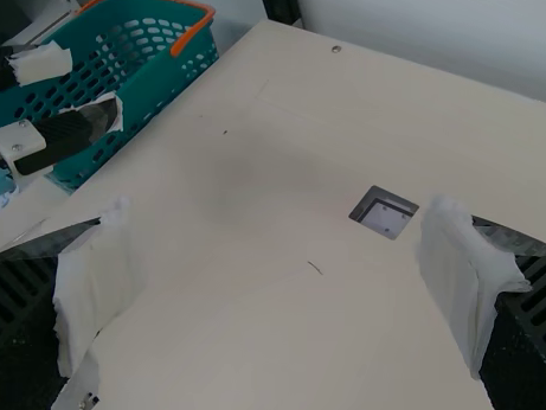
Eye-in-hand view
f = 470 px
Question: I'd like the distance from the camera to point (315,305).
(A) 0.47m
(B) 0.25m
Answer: (A)

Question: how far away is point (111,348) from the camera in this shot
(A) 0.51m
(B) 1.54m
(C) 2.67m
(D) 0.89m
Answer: (A)

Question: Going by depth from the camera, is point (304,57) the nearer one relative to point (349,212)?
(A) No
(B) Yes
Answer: (A)

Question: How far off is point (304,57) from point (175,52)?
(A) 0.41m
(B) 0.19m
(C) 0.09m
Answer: (B)

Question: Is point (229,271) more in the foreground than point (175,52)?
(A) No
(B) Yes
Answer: (B)

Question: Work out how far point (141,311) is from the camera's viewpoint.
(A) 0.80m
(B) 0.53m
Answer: (B)

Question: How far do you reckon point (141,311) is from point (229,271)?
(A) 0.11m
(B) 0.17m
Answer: (A)

